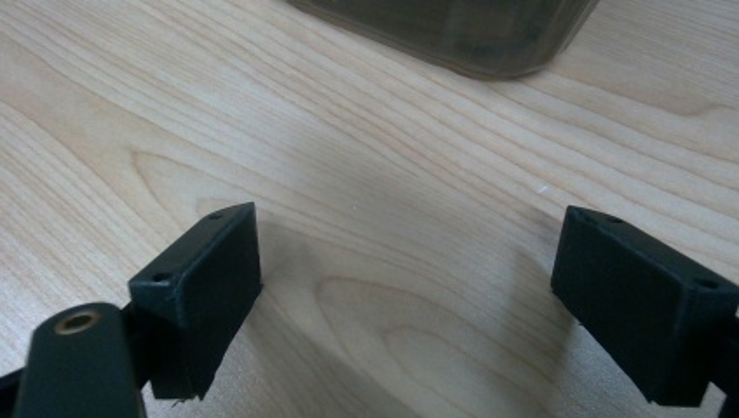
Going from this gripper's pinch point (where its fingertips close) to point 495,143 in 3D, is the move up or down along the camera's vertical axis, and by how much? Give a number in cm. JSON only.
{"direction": "up", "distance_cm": 2.8}

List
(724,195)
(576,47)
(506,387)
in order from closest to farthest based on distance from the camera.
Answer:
(506,387) → (724,195) → (576,47)

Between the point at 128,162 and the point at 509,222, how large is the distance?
119 millimetres

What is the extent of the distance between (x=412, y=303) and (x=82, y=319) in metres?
0.069

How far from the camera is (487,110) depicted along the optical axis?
13.0 centimetres

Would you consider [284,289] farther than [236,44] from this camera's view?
No

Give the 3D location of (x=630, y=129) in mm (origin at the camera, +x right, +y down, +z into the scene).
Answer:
(87, -26, 126)

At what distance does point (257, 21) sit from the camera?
0.152 metres

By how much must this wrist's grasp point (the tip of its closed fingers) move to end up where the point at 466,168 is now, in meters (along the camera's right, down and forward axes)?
(0.022, -0.019, 0.006)

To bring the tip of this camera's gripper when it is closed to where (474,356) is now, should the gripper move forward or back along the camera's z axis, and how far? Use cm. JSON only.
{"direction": "back", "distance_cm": 2.0}

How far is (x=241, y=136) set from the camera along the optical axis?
0.125 metres

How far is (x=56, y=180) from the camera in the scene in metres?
0.117

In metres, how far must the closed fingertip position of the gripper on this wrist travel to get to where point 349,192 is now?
0.019

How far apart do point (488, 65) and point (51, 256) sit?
150 millimetres

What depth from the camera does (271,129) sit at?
126 millimetres

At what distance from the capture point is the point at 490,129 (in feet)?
0.412

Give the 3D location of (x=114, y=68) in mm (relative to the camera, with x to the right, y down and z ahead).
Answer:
(-95, -52, 140)

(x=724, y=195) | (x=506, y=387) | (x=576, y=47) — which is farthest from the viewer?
(x=576, y=47)

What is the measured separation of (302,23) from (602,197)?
126mm

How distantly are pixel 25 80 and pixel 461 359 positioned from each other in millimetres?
175

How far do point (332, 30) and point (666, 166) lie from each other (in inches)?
4.98

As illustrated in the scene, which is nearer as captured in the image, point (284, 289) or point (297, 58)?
point (284, 289)

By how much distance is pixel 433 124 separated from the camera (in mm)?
127

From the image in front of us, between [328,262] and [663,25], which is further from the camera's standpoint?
[663,25]

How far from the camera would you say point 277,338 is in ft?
0.310

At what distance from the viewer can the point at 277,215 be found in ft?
0.364

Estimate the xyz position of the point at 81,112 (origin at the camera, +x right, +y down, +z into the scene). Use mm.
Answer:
(-100, -33, 130)
